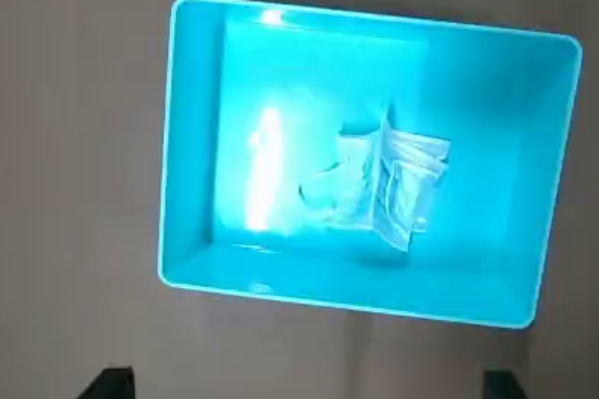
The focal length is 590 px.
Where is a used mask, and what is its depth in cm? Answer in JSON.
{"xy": [379, 188], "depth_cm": 57.5}
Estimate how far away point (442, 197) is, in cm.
58.1
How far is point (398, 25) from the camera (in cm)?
48.6
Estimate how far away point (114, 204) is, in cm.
59.9
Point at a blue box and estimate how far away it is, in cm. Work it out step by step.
Pixel: (341, 289)
Edge pixels: (164, 141), (558, 184)
Apparent size = sqrt((558 - 164)^2 + (184 - 141)^2) = 396 px
Real size ≈ 32.8 cm
Depth = focal length * real size / apparent size = 590 * 32.8 / 396 = 48.9 cm
